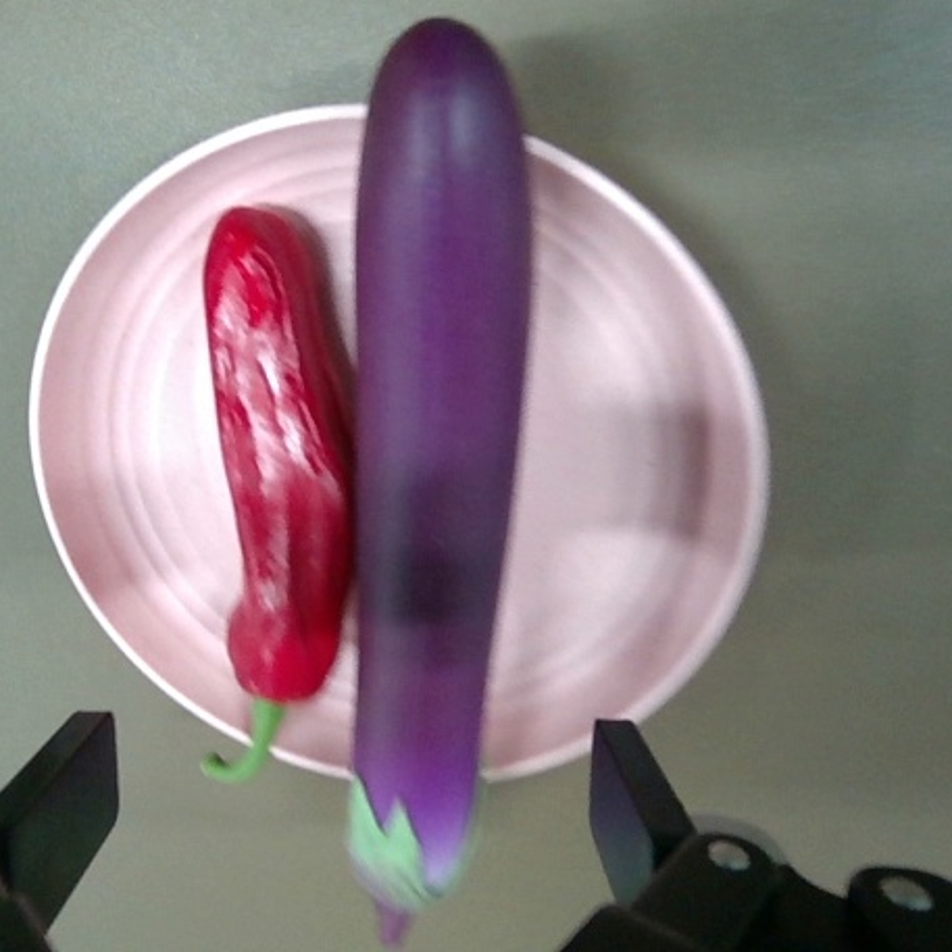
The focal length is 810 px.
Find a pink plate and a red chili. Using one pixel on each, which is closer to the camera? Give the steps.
Pink plate: pixel (628, 473), depth ≈ 22.8 cm
Red chili: pixel (282, 453), depth ≈ 20.3 cm
Depths: 20.3 < 22.8
Closer: red chili
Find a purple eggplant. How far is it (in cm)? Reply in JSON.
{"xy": [442, 473], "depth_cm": 17.9}
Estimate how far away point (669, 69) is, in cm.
19.1
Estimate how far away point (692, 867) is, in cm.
10.3
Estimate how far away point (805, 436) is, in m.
0.22
